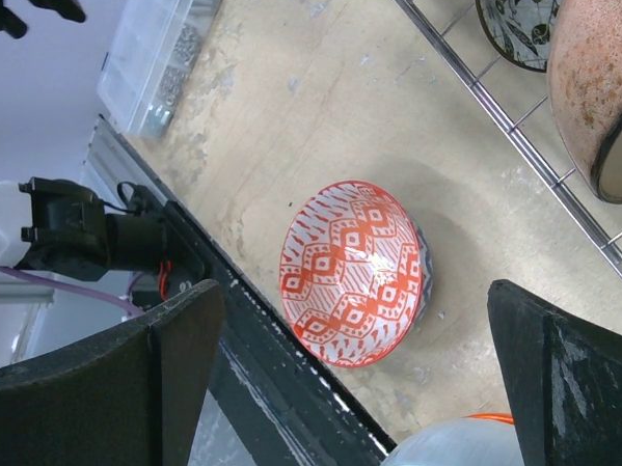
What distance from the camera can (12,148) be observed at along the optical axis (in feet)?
2.28

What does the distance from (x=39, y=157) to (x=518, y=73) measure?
0.70 metres

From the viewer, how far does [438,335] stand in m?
0.29

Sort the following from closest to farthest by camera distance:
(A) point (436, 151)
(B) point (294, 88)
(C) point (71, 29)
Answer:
(A) point (436, 151) → (B) point (294, 88) → (C) point (71, 29)

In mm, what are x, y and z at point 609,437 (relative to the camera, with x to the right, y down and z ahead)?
(52, 36, 72)

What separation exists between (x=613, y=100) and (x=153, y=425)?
136 millimetres

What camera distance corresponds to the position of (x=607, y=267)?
0.742 feet

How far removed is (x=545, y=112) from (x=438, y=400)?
0.642ft

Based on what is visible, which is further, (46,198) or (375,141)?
(46,198)

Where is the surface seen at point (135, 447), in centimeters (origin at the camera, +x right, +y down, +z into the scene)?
(-3.6, 4.4, 9.5)

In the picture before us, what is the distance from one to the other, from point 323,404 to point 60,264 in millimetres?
276

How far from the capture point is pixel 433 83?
316 millimetres

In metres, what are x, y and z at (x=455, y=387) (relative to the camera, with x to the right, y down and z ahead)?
(0.094, 0.101, 0.282)

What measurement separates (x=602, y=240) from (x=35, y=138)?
751 millimetres

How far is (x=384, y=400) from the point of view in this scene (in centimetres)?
32.0

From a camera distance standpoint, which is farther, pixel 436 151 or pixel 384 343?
pixel 436 151

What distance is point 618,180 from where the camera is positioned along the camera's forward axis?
0.14 m

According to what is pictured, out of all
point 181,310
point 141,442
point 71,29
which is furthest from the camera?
point 71,29

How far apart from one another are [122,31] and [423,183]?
0.48 m

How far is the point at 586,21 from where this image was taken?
11.5 cm

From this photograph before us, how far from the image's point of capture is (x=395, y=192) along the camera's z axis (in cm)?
33.1

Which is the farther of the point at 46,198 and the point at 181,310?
the point at 46,198

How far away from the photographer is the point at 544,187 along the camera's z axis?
0.25m
